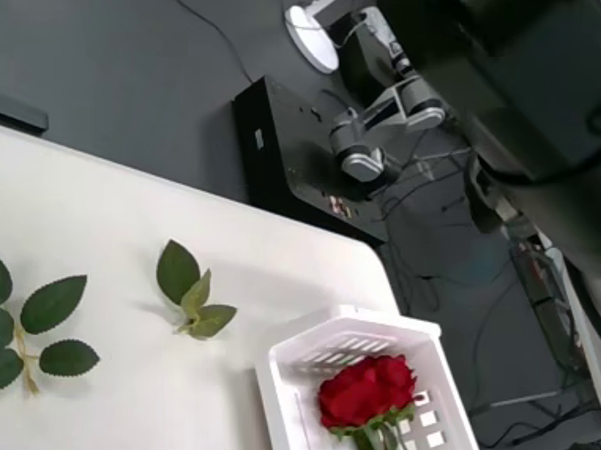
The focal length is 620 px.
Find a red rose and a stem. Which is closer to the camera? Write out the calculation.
Red rose: pixel (363, 390), depth: about 69.0 cm
Stem: pixel (32, 387), depth: about 45.9 cm
Depths: 45.9 < 69.0
Closer: stem
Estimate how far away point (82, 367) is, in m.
0.473
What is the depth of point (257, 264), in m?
0.779
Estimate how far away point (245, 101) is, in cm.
256.1
